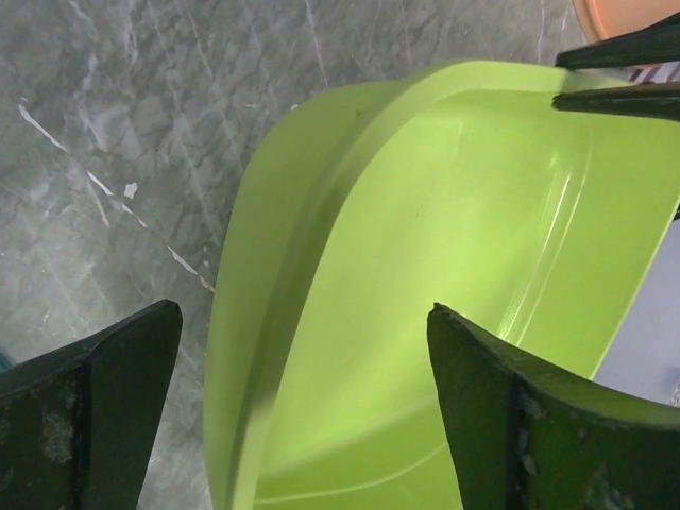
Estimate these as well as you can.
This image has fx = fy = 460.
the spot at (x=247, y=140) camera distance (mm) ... 276
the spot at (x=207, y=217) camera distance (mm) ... 272
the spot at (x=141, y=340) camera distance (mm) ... 116
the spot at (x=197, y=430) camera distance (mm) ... 294
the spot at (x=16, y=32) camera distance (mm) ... 205
